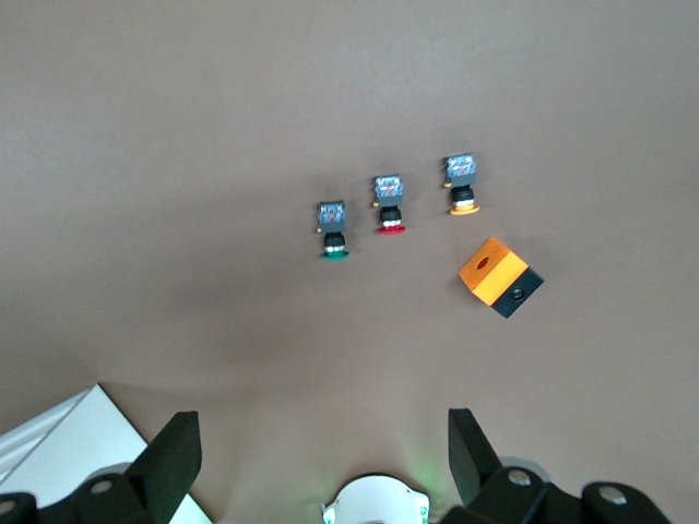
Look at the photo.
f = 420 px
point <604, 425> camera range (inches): 28
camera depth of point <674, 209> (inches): 23
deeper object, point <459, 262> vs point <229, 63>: point <459, 262>
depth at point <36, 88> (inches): 21
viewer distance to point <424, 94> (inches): 21
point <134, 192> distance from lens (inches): 23
